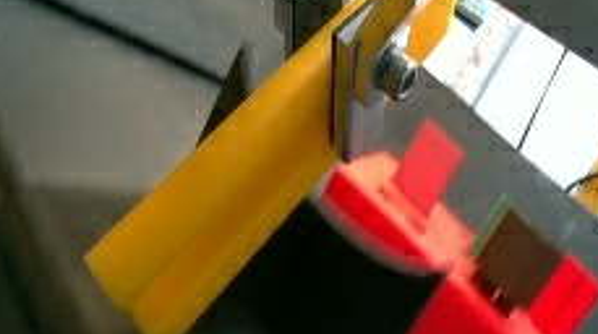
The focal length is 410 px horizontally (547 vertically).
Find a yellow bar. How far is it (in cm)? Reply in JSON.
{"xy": [165, 262], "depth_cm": 10.9}
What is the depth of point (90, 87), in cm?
24.4
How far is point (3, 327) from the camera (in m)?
0.11
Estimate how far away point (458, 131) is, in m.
0.57
